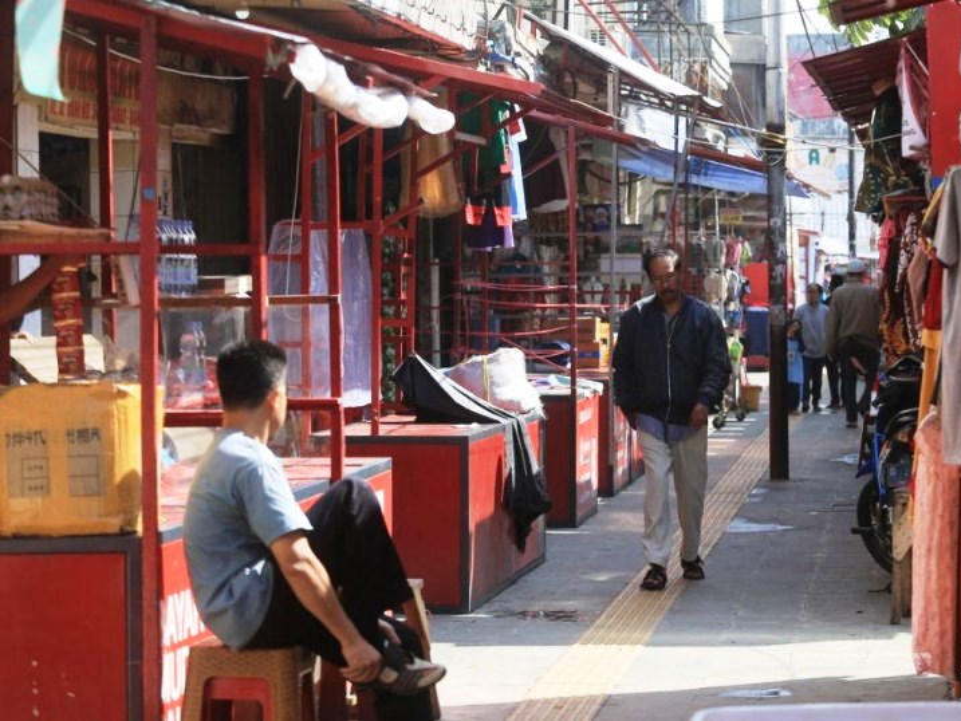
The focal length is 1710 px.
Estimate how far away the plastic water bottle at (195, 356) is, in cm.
766.4
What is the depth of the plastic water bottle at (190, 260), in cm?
834.4
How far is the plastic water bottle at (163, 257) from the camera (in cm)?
796.3
